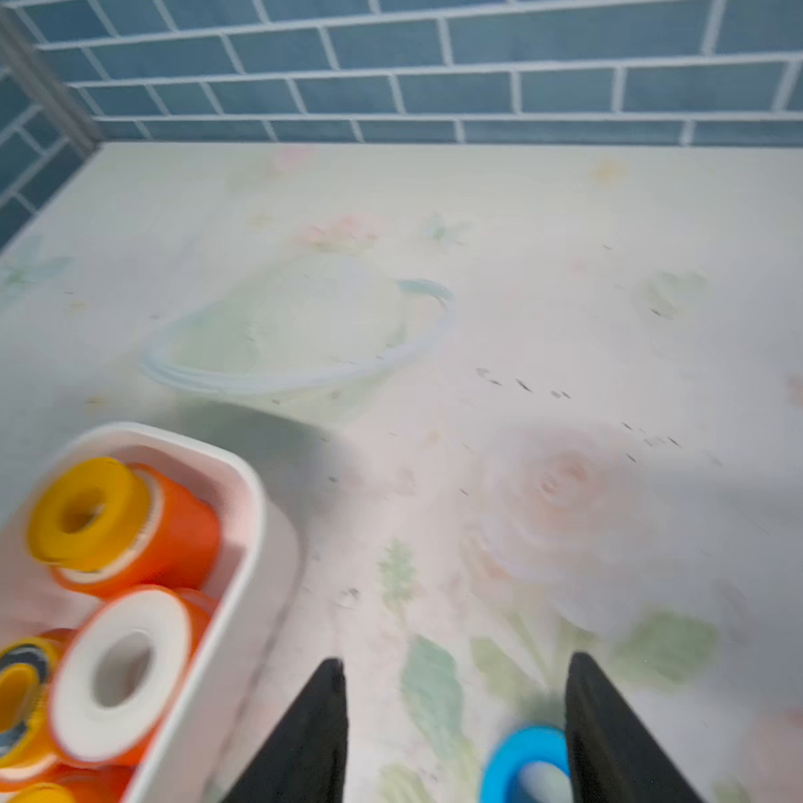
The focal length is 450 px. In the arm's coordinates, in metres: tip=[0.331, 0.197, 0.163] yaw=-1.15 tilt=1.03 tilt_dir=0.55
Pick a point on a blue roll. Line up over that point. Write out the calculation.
Blue roll: at (522, 757)
Going straight down, the gripper lands at: (511, 699)
Gap right in the picture ≈ 0.005 m
Gap up in the picture ≈ -0.021 m
Picture right, in the arm's axes = (cos(yaw), sin(yaw)) = (cos(-1.15), sin(-1.15)) = (0.408, -0.913)
Picture up, in the arm's axes = (-sin(yaw), cos(yaw)) = (0.913, 0.408)
Move = gap right * picture right + gap up * picture up = 0.005 * (0.408, -0.913) + (-0.021) * (0.913, 0.408) = (-0.017, -0.013) m
Goal = tip + move = (0.331, 0.197) + (-0.017, -0.013) = (0.314, 0.184) m
Distance to move = sqrt((-0.017)^2 + (-0.013)^2) = 0.021 m
Lined up already (within 0.02 m)? 0.021 >= 0.02, so no
